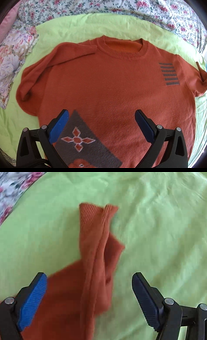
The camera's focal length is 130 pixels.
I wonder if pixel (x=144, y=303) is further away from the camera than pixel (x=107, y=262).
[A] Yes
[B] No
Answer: B
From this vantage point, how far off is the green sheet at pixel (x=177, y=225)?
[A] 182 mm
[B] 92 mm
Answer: A
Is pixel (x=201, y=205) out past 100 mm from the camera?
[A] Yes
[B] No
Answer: A
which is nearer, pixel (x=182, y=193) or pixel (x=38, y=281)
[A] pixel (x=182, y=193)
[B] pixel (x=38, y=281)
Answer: B
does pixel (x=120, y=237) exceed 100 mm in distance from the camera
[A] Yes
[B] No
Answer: A
